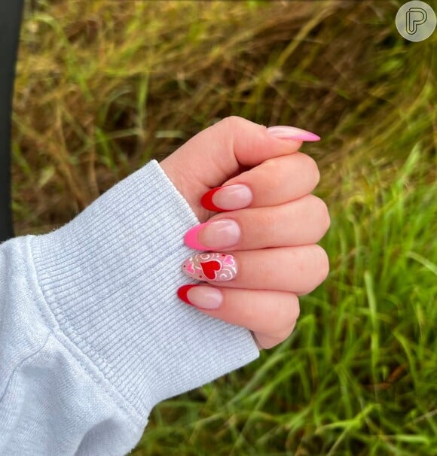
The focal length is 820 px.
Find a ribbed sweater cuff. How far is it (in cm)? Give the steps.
Pixel: (134, 293)
Edges: (93, 203), (184, 390)
Apparent size = sqrt((184 - 93)^2 + (390 - 203)^2) = 208 px
Real size ≈ 7.8 cm
Depth = focal length * real size / apparent size = 820 * 7.8 / 208 = 30.8 cm
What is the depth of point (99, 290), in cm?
30.6
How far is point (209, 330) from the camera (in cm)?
31.9
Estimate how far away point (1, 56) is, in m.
0.398
